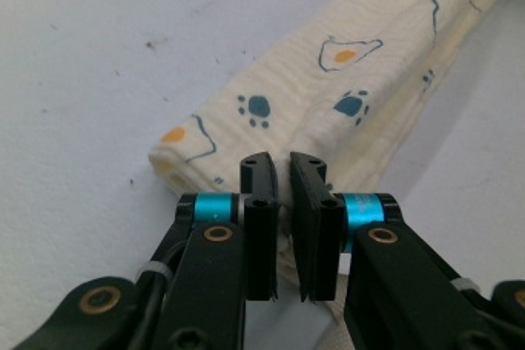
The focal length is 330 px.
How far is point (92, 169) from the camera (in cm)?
13.7
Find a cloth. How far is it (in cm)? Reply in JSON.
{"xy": [324, 100], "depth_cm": 12.6}
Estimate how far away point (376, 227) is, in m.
0.072
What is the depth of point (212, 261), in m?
0.061
